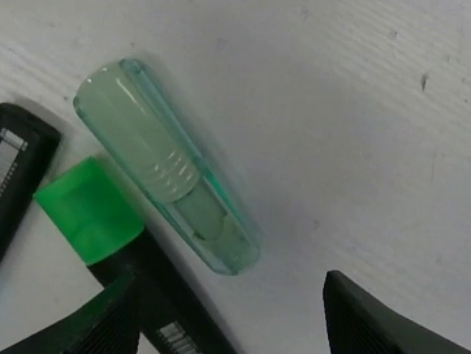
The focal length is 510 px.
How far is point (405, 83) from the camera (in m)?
0.167
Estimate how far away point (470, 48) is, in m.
0.161
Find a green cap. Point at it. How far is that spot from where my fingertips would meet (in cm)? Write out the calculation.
Where the fingertips would meet: at (233, 268), depth: about 14.9 cm
Green cap: at (85, 202), depth: about 17.5 cm
Ahead = object depth - fingertip depth = 17.5 - 14.9 = 2.6 cm
Right of the fingertips: about -5.1 cm
Down from the fingertips: about -2.0 cm
Straight-line distance = sqrt(ahead^2 + right^2 + down^2) = sqrt(2.6^2 + (-5.1)^2 + (-2.0)^2) = 6.1 cm
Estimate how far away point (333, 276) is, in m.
0.140
